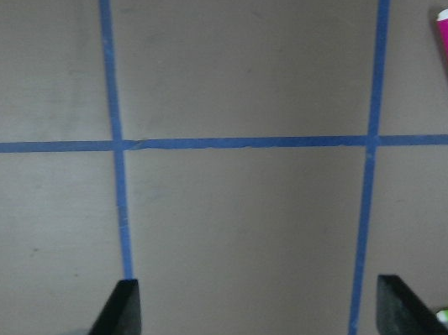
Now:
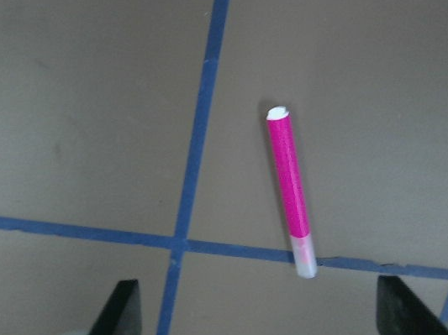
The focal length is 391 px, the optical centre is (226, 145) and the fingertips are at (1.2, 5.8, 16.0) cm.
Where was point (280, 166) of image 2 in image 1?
out of view
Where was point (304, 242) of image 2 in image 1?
out of view
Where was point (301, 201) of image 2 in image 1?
out of view
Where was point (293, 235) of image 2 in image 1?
out of view
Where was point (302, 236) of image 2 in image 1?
out of view
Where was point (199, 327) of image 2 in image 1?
[395, 210]
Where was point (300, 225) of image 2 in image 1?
out of view
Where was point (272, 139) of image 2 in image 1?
[444, 38]
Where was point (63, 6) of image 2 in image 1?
out of view
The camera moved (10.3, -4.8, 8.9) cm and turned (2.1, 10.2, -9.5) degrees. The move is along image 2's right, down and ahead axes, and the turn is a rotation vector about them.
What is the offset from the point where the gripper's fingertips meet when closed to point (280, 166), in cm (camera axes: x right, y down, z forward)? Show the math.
Same point in image 1: out of view, so can't triangulate
Estimated depth: about 27.9 cm
Right of the camera = (x - centre x) * depth / focal length = (280 - 226) * 27.9 / 391 = 3.9 cm
Down from the camera = (y - centre y) * depth / focal length = (166 - 145) * 27.9 / 391 = 1.5 cm
From the fingertips = (right, down, depth) - fingertips = (3.9, 1.5, 27.9) - (1.2, 5.8, 16.0) = (2.7, -4.3, 11.9) cm
Between the fingers? no
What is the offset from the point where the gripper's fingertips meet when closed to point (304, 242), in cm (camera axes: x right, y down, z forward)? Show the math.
Same point in image 1: out of view, so can't triangulate
Estimated depth: about 29.4 cm
Right of the camera = (x - centre x) * depth / focal length = (304 - 226) * 29.4 / 391 = 5.9 cm
Down from the camera = (y - centre y) * depth / focal length = (242 - 145) * 29.4 / 391 = 7.3 cm
From the fingertips = (right, down, depth) - fingertips = (5.9, 7.3, 29.4) - (1.2, 5.8, 16.0) = (4.7, 1.5, 13.4) cm
Between the fingers? no
